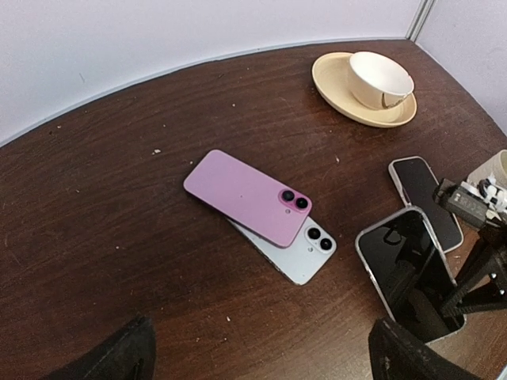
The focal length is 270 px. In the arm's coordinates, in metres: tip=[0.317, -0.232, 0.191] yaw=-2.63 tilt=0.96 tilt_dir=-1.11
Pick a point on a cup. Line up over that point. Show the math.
Cup: pixel (367, 85)
Where the gripper would land: (249, 338)
Gap right in the image ≈ 0.164 m
Gap up in the image ≈ 0.327 m
Image right, in the arm's axes = (cos(yaw), sin(yaw)) = (cos(-2.63), sin(-2.63)) = (-0.872, -0.490)
Image up, in the arm's axes = (-sin(yaw), cos(yaw)) = (0.490, -0.872)
Move = gap right × image right + gap up × image up = 0.164 × (-0.872, -0.490) + 0.327 × (0.490, -0.872) = (0.017, -0.366) m
Goal = tip + move = (0.317, -0.232) + (0.017, -0.366) = (0.334, -0.598) m
Distance to move = √(0.017² + (-0.366)²) = 0.366 m
Lined up before moving (within 0.02 m)? 0.366 ≥ 0.02, so no
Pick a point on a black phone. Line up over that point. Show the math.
Black phone: pixel (400, 253)
Where the gripper would land: (249, 338)
Gap right in the image ≈ 0.143 m
Gap up in the image ≈ 0.071 m
Image right, in the arm's axes = (cos(yaw), sin(yaw)) = (cos(-2.63), sin(-2.63)) = (-0.872, -0.490)
Image up, in the arm's axes = (-sin(yaw), cos(yaw)) = (0.490, -0.872)
Move = gap right × image right + gap up × image up = 0.143 × (-0.872, -0.490) + 0.071 × (0.490, -0.872) = (-0.090, -0.132) m
Goal = tip + move = (0.317, -0.232) + (-0.090, -0.132) = (0.227, -0.364) m
Distance to move = √((-0.090)² + (-0.132)²) = 0.160 m
Lined up before moving (within 0.02 m)? 0.160 ≥ 0.02, so no
